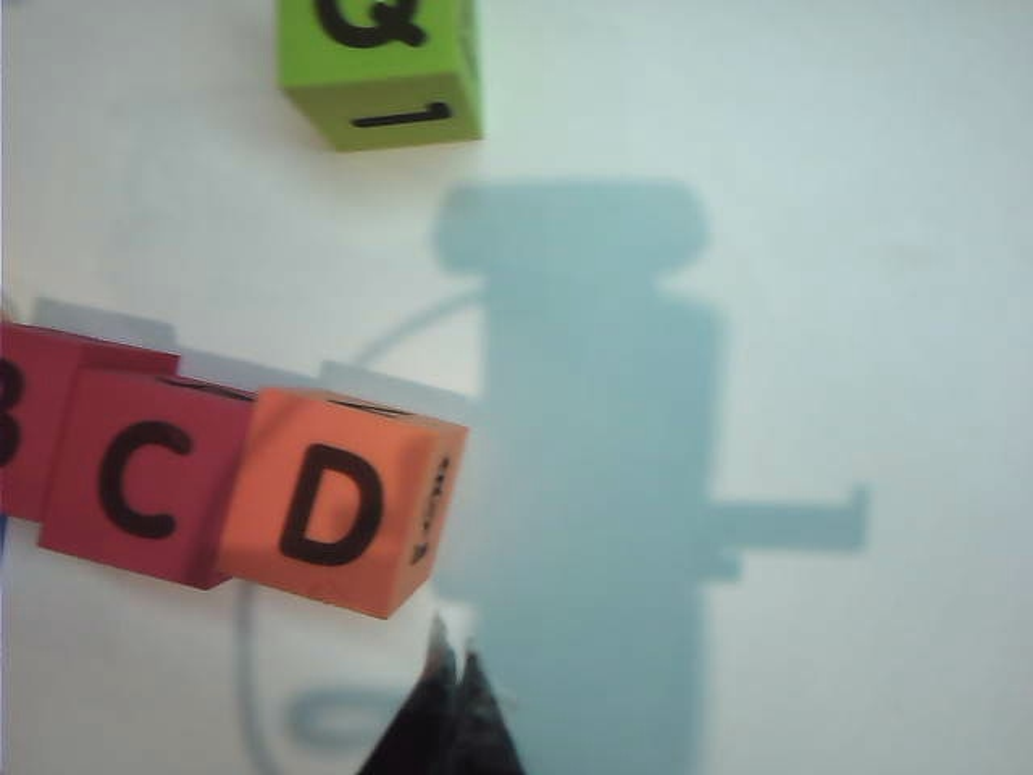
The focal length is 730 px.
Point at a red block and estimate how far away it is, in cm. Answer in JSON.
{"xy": [152, 444], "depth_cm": 19.9}
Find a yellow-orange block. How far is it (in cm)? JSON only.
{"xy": [342, 493], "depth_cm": 19.4}
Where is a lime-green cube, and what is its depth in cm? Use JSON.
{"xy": [381, 73], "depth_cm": 19.7}
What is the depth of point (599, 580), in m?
0.24
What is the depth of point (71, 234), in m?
0.26
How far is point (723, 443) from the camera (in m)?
0.23
